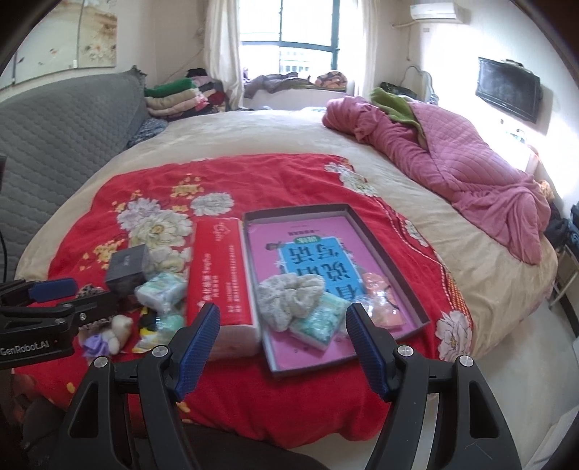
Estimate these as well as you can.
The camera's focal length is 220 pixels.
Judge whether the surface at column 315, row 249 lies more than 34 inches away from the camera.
no
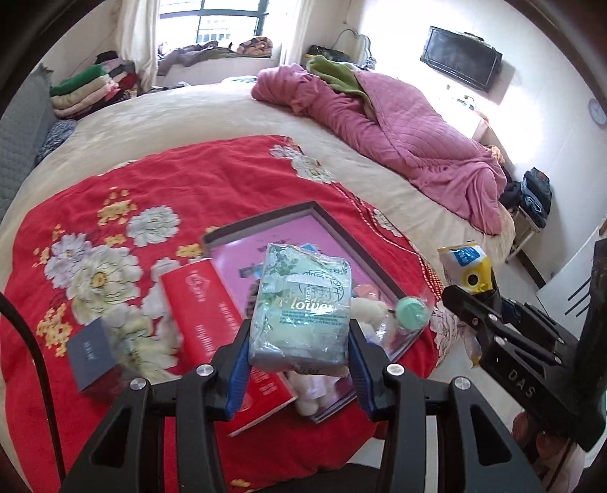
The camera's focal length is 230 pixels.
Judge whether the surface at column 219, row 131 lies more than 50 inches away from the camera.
no
